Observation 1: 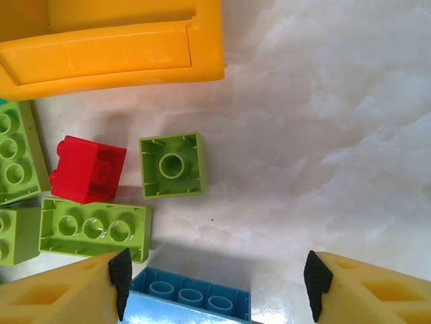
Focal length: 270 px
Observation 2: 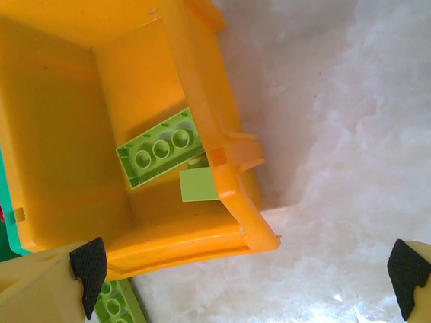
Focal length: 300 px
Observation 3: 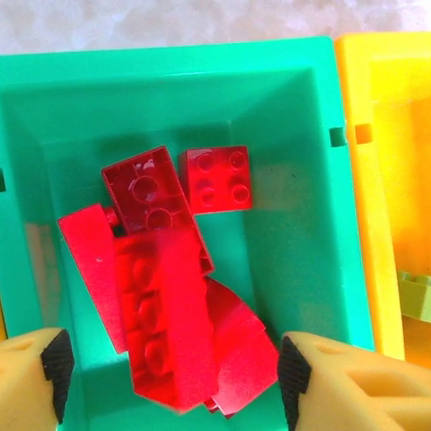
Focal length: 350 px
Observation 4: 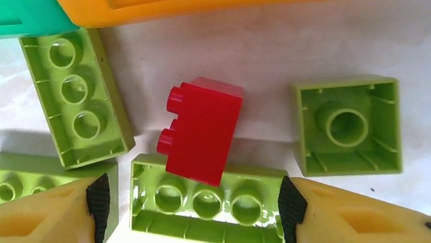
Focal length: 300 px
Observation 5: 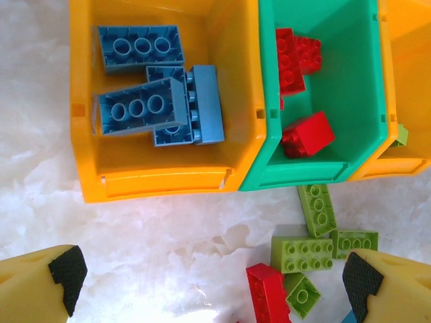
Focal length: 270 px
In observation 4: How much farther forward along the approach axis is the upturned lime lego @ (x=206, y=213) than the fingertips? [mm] 17
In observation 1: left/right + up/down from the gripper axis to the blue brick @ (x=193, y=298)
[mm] left 12, down 50
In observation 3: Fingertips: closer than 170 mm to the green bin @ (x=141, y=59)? yes
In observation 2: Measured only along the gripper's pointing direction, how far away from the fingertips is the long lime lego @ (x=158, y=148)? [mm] 116
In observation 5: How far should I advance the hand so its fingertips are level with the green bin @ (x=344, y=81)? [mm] 194
